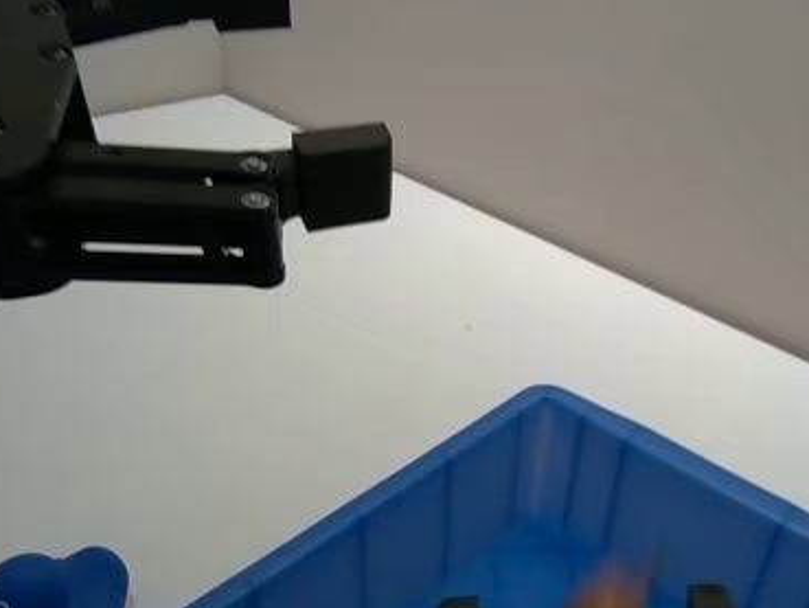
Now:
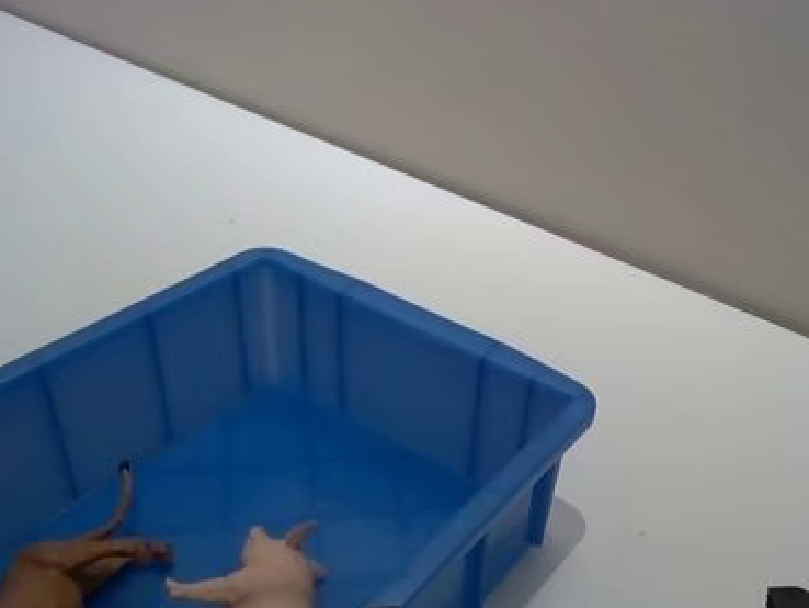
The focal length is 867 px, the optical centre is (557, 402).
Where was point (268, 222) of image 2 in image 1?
[501, 328]
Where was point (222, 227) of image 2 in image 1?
[461, 334]
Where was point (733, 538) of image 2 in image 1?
out of view
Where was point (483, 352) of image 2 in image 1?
[780, 517]
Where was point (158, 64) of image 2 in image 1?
hidden
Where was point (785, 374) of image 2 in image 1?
out of view
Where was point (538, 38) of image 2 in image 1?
[788, 159]
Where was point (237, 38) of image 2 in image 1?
[468, 139]
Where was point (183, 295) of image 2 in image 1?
[477, 437]
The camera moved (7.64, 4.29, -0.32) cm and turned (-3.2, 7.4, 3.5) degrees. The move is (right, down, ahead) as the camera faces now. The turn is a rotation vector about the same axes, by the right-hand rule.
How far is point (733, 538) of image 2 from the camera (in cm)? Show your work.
In image 1: out of view, so can't triangulate
Estimated depth ~ 39.3 cm
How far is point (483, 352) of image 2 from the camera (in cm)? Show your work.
In image 1: (780, 517)
Lens distortion: small
Corrected for the turn = (780, 517) rotated by (3.2, -7.4, -3.5) degrees = (668, 456)
Shift in x = 668 - 483 = 185 px
Pixels from centre = 668 - 557 = 111 px
Depth = (focal length * move right - pixels from centre * move ahead) / shift = (867 * 7.64 - 111 * (-0.32)) / 185 = (6623.88 - (-35.52)) / 185 = 6659.4 / 185 = 36.0 cm
